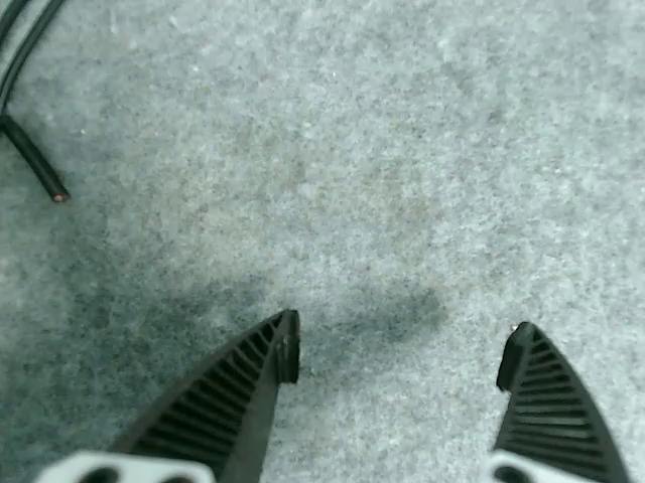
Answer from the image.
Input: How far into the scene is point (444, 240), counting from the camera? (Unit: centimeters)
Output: 14.4 cm.
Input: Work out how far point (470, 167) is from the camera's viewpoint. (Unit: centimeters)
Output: 14.7 cm.
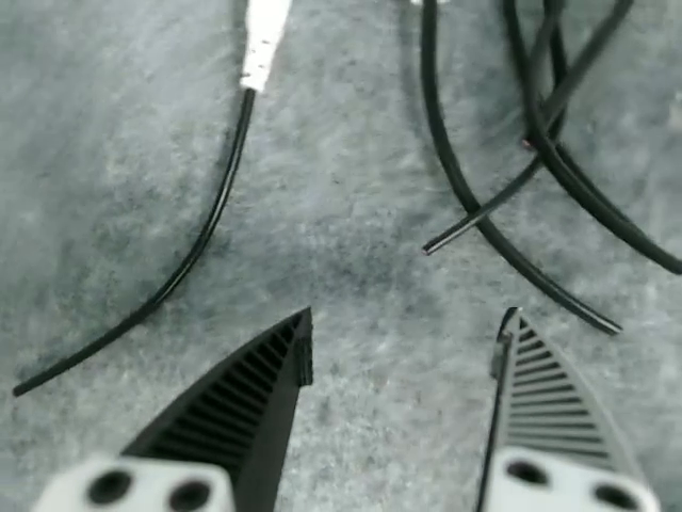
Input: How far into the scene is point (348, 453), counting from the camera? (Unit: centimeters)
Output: 15.3 cm.
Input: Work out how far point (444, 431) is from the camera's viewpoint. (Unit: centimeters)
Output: 15.1 cm.
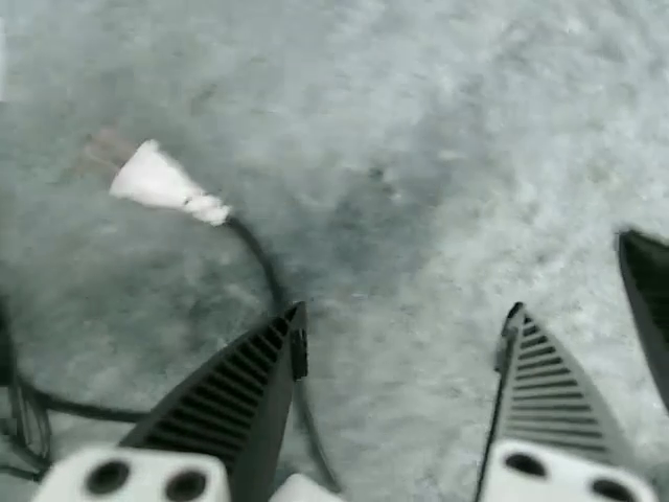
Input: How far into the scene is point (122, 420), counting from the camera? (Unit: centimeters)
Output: 20.6 cm.
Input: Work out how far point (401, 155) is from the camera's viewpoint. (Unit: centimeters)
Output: 17.8 cm.
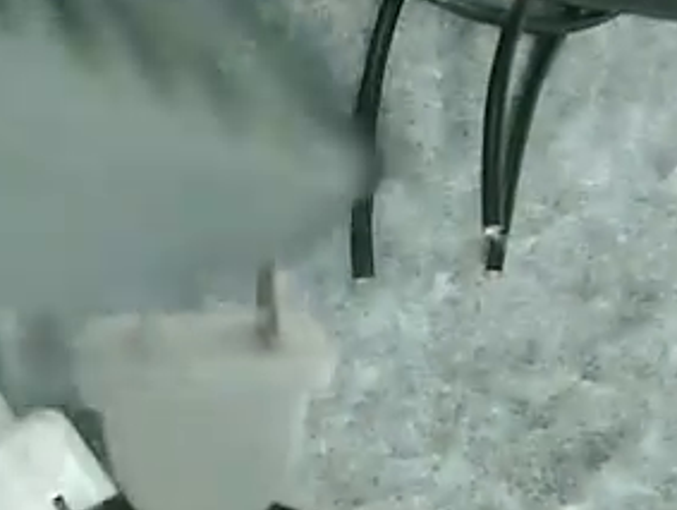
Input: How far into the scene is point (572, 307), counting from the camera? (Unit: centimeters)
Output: 22.3 cm.
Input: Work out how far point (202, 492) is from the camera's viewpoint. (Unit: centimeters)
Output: 10.5 cm.
